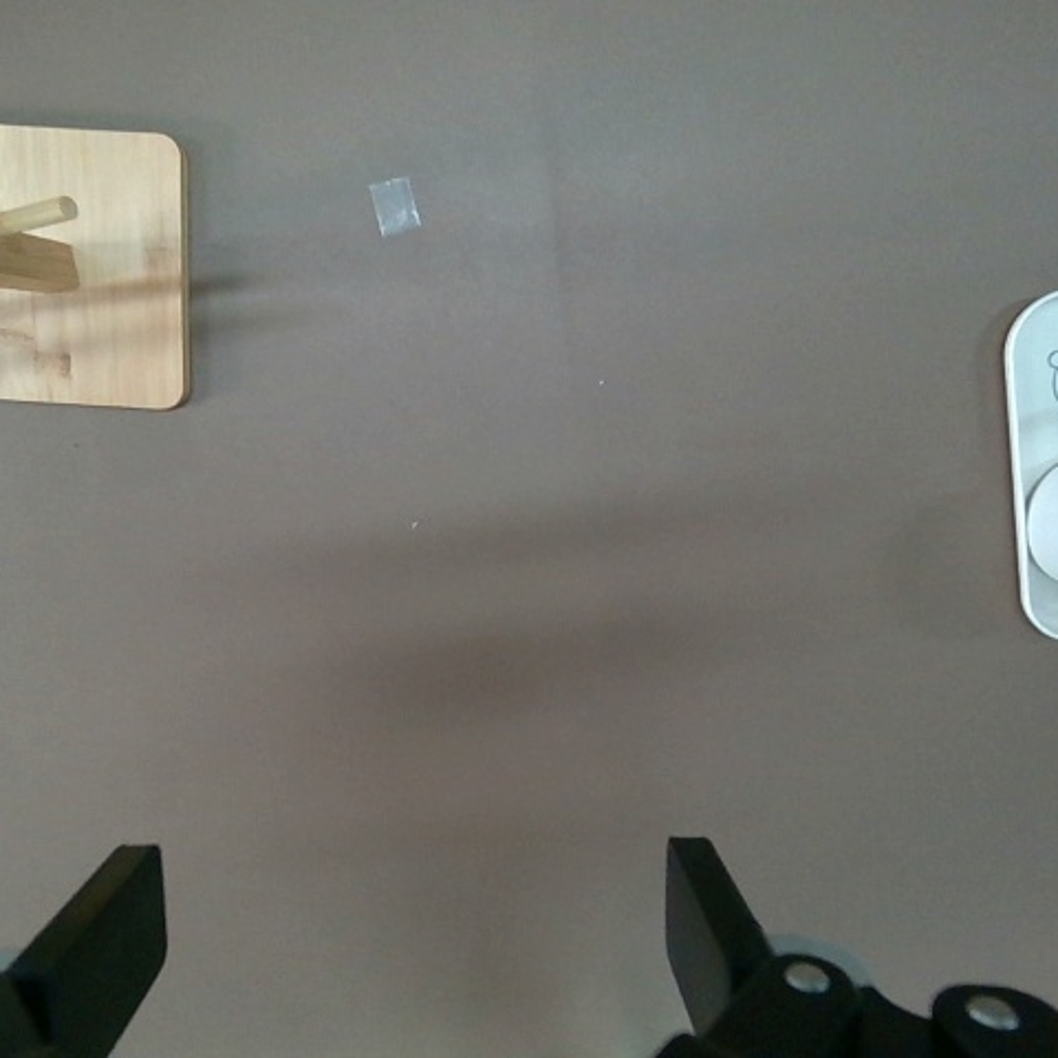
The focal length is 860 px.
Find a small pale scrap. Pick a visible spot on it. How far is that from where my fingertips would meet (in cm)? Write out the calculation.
Where the fingertips would meet: pixel (420, 861), depth: about 16.4 cm
Small pale scrap: pixel (397, 206), depth: about 50.4 cm
Forward = object depth - fingertip depth = 50.4 - 16.4 = 34.0 cm
Right of the fingertips: about -3.5 cm
Down from the fingertips: about -25.9 cm
Distance = sqrt(forward^2 + right^2 + down^2) = sqrt(34.0^2 + (-3.5)^2 + (-25.9)^2) = 42.9 cm
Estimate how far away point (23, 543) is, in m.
0.556
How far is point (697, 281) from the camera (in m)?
0.507
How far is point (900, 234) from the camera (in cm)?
49.7
